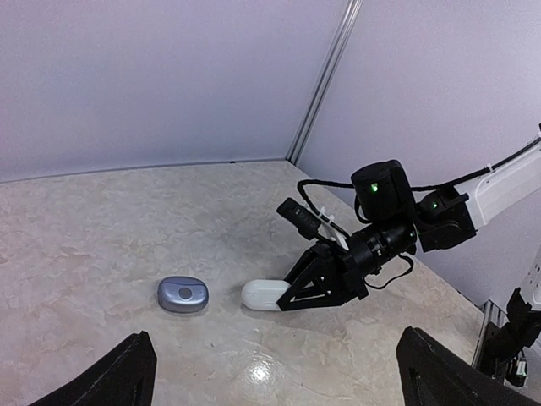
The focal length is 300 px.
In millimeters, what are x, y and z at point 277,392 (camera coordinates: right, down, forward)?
(7, 208, 285)

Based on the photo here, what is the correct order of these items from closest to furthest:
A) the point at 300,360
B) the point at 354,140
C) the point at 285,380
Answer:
1. the point at 285,380
2. the point at 300,360
3. the point at 354,140

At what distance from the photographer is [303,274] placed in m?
0.352

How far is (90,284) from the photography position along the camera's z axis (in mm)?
312

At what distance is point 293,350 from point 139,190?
1.258 ft

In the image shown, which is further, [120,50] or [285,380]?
[120,50]

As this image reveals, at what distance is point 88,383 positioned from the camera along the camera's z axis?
6.0 cm

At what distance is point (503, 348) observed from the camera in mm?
390

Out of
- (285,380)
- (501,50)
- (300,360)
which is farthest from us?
(501,50)

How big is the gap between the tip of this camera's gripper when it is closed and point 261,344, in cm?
27.2

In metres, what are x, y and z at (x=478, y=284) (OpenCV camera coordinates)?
(0.537, 0.210, 0.624)

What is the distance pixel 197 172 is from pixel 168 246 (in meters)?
0.261

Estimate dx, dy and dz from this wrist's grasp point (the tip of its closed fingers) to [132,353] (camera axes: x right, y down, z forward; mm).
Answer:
(-47, -1, -12)

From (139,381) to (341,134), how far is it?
2.816 feet

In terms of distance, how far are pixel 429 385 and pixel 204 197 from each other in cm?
53.8

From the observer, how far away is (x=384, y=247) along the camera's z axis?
1.169ft

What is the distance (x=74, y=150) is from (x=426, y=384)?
2.045 ft

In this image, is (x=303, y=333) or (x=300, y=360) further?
(x=303, y=333)

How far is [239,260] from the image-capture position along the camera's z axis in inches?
17.99

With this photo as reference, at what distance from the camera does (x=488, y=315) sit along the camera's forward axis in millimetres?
545

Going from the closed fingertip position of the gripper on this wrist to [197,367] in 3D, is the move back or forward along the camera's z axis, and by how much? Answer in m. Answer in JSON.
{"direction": "forward", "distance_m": 0.187}

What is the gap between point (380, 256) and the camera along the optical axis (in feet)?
1.163

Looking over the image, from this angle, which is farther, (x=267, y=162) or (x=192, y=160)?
(x=267, y=162)

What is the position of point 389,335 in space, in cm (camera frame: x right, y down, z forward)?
(18.6, 20.7, 41.4)

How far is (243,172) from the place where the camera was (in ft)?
2.417

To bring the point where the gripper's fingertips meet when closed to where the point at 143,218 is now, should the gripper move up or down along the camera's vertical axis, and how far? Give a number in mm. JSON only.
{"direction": "up", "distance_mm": 26}

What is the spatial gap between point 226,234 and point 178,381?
0.277 m
